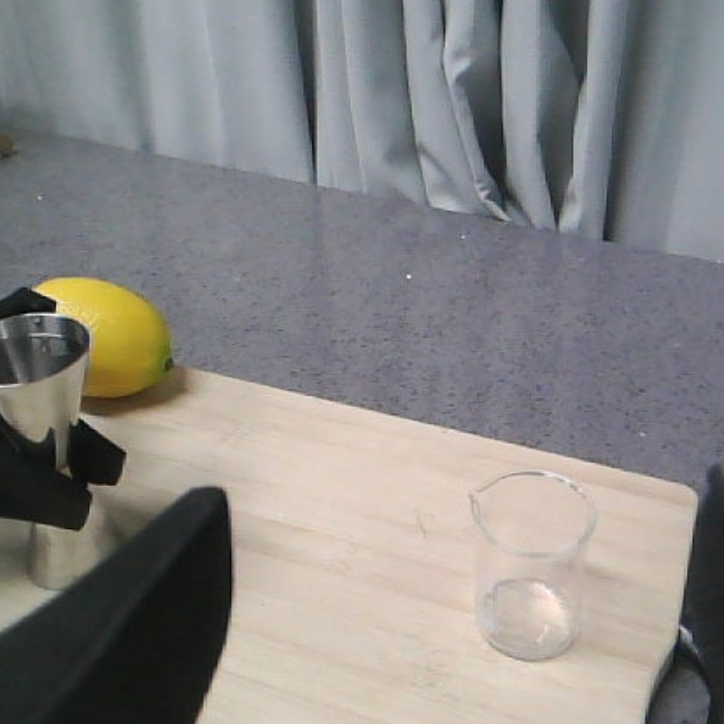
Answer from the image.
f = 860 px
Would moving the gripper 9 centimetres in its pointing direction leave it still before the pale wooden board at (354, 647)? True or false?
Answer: True
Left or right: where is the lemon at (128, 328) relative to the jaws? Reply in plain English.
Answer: Left, as far as I can tell.
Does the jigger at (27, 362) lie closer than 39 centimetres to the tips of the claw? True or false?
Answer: True
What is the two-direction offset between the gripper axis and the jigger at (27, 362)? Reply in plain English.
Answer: The in-plane displacement from the gripper axis to the jigger at (27, 362) amounts to 17.8 centimetres to the left and 7.1 centimetres down.
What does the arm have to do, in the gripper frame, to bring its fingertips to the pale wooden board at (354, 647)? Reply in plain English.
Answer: You'd move 4.7 centimetres to the left, 17.8 centimetres down and 17.9 centimetres forward.
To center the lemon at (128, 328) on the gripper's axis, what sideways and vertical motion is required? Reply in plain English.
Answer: In the gripper's own frame, pointing the fingers straight at the lemon at (128, 328) calls for a shift of 18.1 centimetres to the left and 10.0 centimetres down.
